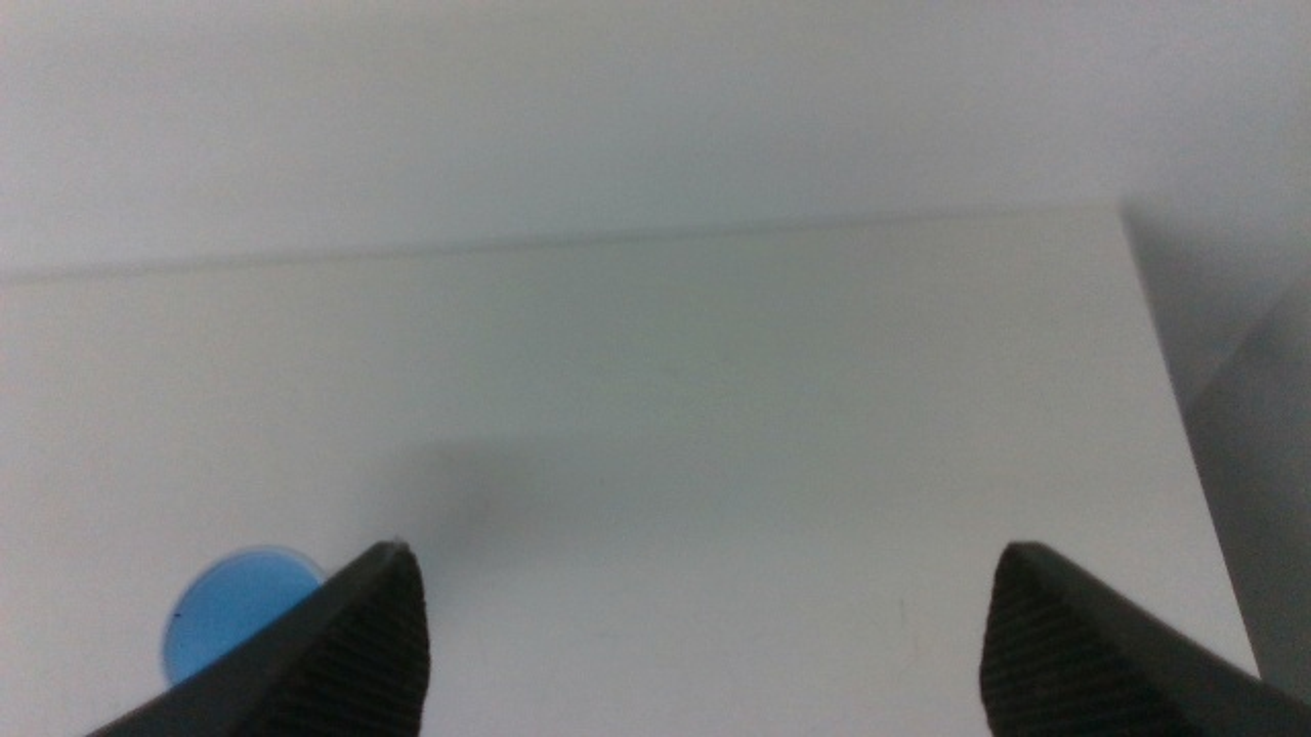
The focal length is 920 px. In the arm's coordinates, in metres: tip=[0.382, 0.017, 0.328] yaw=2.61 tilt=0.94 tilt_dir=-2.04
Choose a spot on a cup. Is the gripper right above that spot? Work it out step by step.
Cup: at (234, 611)
Where the gripper would land: below the picture
Offset right in the picture ≈ -0.209 m
Offset up in the picture ≈ 0.095 m
Picture right, in the arm's axes = (cos(yaw), sin(yaw)) = (cos(2.61), sin(2.61)) = (-0.862, 0.507)
Picture up, in the arm's axes = (-sin(yaw), cos(yaw)) = (-0.507, -0.862)
Move = offset right × picture right + offset up × picture up = -0.209 × (-0.862, 0.507) + 0.095 × (-0.507, -0.862) = (0.132, -0.188) m
Goal = tip + move = (0.382, 0.017) + (0.132, -0.188) = (0.514, -0.171) m
Distance to move = √(0.132² + (-0.188)²) = 0.230 m
Lined up (within 0.02 m)? 0.230 ≥ 0.02, so no
